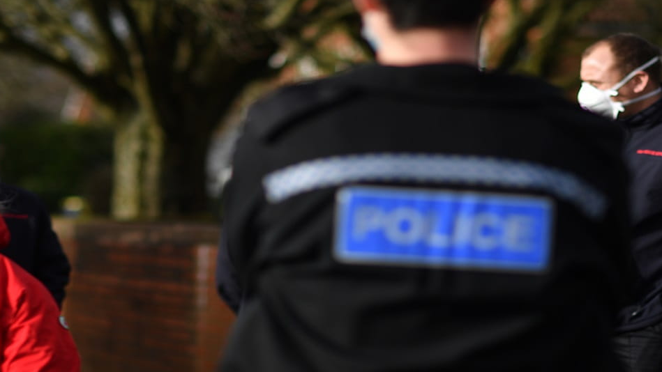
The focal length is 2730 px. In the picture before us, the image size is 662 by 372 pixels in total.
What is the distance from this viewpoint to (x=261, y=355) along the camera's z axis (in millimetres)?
4363

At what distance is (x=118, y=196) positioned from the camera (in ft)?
111

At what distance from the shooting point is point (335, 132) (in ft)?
13.9

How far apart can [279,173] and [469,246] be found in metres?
0.34

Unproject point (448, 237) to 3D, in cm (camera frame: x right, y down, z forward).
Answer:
(18, 8, 416)

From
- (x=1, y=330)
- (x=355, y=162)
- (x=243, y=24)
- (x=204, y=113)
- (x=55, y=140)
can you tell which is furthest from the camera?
(x=55, y=140)

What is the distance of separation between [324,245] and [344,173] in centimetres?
12

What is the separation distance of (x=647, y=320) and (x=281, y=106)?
5553 millimetres

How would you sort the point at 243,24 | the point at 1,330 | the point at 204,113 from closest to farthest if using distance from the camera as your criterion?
the point at 1,330 → the point at 243,24 → the point at 204,113

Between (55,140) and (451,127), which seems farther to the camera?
(55,140)

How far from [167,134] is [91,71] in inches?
80.6

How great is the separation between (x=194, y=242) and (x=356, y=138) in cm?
1609

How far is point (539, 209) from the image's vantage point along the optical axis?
424 centimetres

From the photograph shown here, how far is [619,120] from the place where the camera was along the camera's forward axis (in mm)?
10107

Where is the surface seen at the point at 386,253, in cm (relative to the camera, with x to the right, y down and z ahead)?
(8, 10, 415)

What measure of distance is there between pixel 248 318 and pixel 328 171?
0.40 m

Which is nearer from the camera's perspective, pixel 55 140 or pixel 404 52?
pixel 404 52

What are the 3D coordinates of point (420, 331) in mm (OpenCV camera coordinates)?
(136, 222, 4158)

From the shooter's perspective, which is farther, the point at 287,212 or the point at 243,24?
the point at 243,24

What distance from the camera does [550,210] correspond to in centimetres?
425

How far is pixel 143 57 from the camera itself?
3139 centimetres

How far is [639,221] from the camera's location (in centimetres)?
986

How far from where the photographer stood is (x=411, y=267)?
415 centimetres
